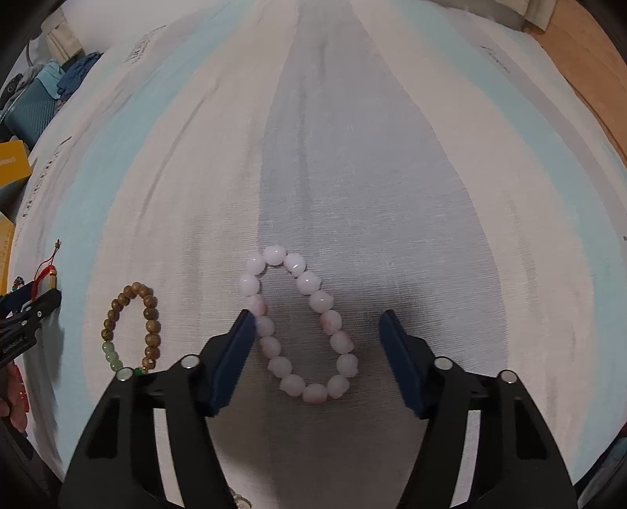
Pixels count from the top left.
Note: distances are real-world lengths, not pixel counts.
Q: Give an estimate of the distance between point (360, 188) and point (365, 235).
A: approximately 1.4 in
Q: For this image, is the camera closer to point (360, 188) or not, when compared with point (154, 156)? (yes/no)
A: yes
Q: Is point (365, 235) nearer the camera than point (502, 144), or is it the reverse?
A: point (365, 235)
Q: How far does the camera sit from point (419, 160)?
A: approximately 6.5 in
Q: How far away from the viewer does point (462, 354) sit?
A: approximately 4.5 in
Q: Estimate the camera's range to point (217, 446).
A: approximately 3.8 in
